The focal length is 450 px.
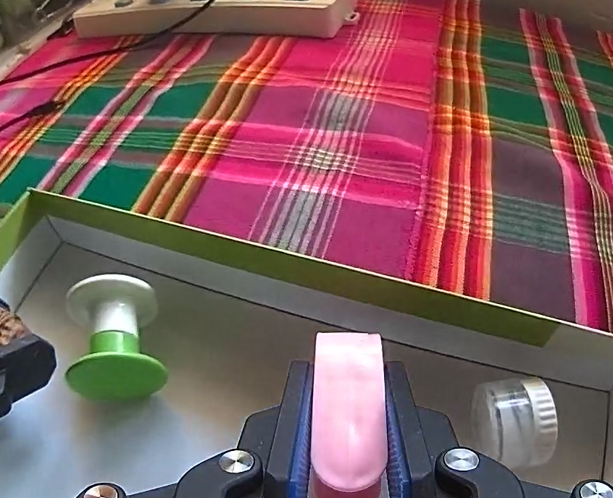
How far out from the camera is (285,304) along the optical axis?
5.96 inches

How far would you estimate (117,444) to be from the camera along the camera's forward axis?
0.131 m

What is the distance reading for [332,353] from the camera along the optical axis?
11.2 centimetres

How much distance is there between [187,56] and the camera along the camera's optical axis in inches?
11.48

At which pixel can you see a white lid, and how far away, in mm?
[516,419], 102 mm

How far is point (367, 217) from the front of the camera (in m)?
0.184

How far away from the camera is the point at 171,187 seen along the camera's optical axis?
0.667ft

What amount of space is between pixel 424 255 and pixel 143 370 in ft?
0.363

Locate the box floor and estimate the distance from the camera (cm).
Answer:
(215, 408), 13.7 cm

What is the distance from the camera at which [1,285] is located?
0.514 ft

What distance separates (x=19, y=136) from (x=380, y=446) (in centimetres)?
29.6

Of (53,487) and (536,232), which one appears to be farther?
(536,232)

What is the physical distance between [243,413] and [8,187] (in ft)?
0.659

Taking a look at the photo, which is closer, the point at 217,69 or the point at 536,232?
the point at 536,232

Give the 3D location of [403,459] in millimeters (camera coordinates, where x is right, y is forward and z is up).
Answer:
(19, 79, -41)

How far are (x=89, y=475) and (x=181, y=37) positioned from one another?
30.9cm

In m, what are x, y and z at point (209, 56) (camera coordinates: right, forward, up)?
(-0.069, 0.285, 0.134)

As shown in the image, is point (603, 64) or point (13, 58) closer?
point (603, 64)

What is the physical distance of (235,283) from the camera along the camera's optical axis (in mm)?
154
